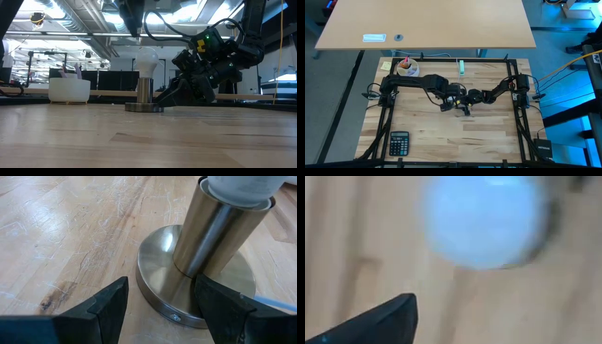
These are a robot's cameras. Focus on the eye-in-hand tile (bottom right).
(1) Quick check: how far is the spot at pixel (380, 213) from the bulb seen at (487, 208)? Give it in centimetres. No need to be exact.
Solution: 20 centimetres.
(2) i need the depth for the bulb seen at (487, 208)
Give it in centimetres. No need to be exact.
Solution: 15 centimetres.
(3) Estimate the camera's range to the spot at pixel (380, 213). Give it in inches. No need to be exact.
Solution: 13 inches.
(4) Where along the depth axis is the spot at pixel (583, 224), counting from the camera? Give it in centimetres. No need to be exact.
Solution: 27 centimetres.
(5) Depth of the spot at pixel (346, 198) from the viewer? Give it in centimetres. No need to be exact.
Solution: 33 centimetres.
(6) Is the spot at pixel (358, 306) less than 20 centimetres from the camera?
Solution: No.
